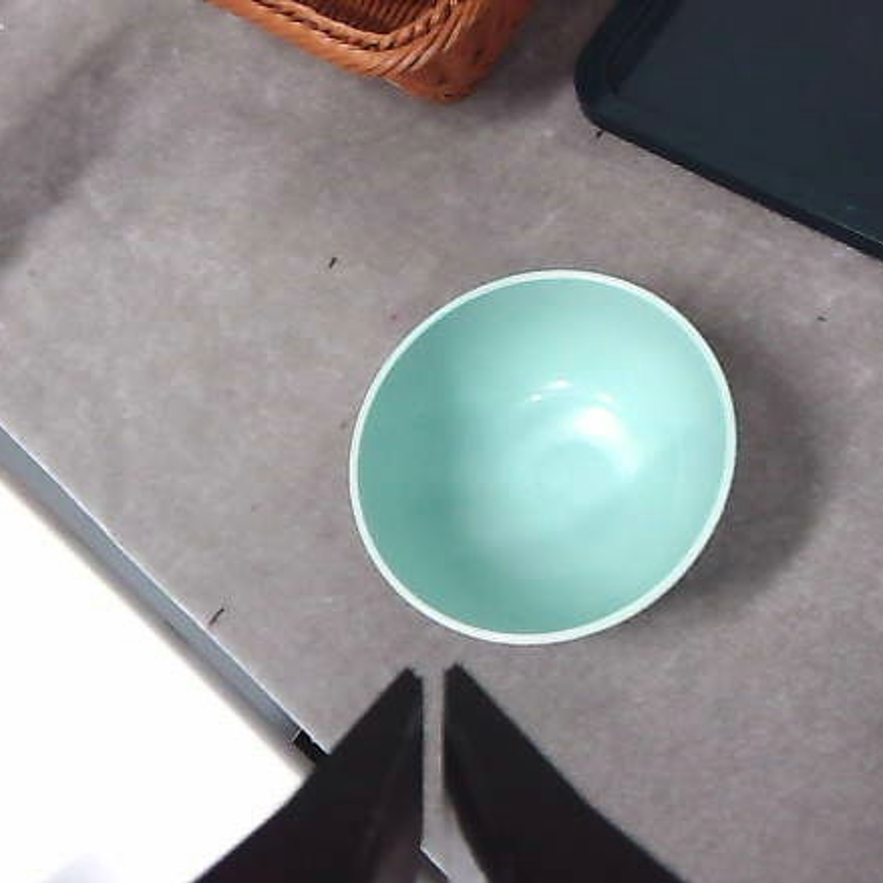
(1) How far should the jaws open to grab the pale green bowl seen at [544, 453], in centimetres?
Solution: 11.9 cm
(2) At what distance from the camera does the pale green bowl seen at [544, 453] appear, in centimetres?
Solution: 33.0 cm
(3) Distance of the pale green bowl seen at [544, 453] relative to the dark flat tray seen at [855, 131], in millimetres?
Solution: 159 mm
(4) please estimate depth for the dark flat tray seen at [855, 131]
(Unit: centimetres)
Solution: 32.5 cm
